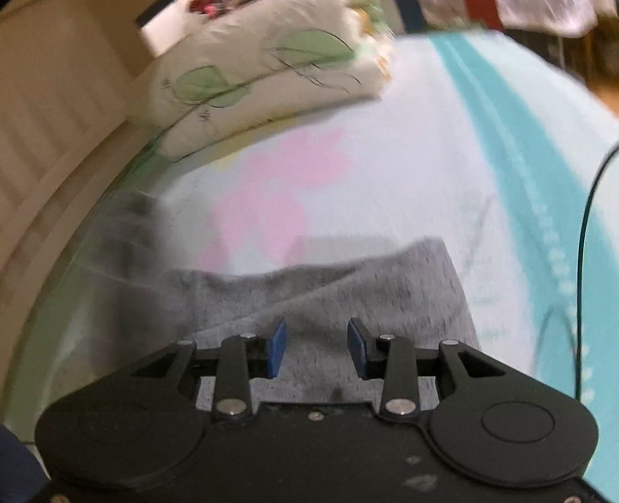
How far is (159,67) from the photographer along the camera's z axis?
1.565 feet

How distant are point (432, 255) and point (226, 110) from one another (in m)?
0.546

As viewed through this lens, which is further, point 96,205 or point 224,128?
point 96,205

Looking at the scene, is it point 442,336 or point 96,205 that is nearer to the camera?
point 442,336

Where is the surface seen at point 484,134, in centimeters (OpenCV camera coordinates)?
(23.7, -17.9, 33.4)

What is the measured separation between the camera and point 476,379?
6.3 centimetres

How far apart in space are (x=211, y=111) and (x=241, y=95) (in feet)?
0.292

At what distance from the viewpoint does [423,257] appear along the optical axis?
0.240 meters

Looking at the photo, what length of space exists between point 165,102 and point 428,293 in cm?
67.7

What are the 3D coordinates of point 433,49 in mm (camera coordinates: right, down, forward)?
(320, -580, 593)

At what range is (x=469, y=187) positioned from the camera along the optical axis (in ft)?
0.955

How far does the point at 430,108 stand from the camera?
0.416 m

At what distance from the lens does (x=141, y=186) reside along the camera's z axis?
2.314 feet

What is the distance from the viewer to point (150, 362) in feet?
0.240

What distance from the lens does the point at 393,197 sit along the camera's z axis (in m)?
0.324

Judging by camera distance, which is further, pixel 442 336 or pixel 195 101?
pixel 195 101

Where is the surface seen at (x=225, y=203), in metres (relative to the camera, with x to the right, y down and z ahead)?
(-0.154, -0.093, 0.455)

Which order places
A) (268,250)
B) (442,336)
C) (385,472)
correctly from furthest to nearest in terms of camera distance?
1. (268,250)
2. (442,336)
3. (385,472)

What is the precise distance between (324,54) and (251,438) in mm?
570

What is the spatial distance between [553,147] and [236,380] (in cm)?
43.6

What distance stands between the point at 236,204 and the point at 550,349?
44.5 centimetres

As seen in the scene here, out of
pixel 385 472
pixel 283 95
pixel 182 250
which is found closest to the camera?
pixel 385 472

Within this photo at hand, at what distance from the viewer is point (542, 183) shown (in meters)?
0.252
